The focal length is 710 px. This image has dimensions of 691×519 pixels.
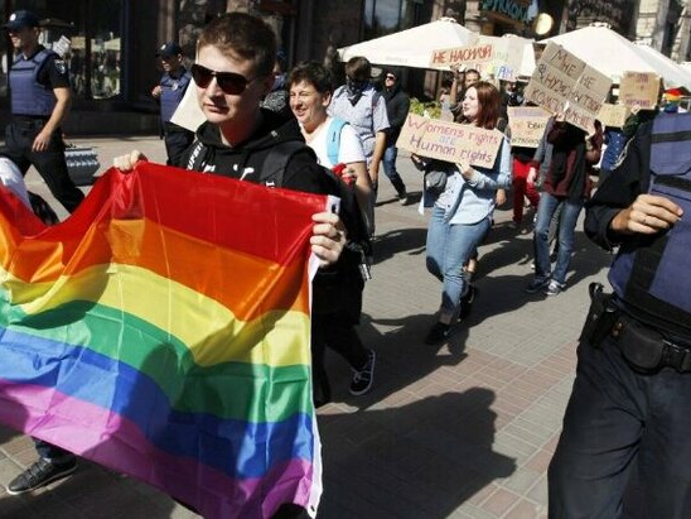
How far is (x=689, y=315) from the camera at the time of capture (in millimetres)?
2153

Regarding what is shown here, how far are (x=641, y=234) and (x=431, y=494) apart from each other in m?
1.82

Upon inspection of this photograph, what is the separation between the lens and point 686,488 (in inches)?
85.8

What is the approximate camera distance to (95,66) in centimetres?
1502

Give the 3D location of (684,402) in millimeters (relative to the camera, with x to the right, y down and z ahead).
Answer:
(1047, 441, 2176)

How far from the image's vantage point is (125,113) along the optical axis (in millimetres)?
14855

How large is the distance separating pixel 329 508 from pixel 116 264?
151cm

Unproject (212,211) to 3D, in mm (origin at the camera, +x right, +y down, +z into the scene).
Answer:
(-461, -166, 2492)

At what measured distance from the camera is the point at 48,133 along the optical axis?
20.2 ft

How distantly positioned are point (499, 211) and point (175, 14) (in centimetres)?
786

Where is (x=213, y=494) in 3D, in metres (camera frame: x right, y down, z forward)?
(-0.43, 0.76, 2.34)

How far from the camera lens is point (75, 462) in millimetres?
3472

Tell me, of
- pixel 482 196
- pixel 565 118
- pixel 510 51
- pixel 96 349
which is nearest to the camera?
pixel 96 349

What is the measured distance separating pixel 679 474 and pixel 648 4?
37.5m

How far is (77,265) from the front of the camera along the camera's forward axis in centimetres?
273

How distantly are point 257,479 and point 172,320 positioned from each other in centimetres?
64

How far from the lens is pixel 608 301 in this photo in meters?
2.42

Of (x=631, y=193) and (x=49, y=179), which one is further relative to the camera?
(x=49, y=179)

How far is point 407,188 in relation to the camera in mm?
12254

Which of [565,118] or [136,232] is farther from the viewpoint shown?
[565,118]

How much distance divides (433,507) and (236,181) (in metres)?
1.91

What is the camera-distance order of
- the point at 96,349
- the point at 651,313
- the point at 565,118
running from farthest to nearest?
the point at 565,118 → the point at 96,349 → the point at 651,313

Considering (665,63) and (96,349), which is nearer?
(96,349)
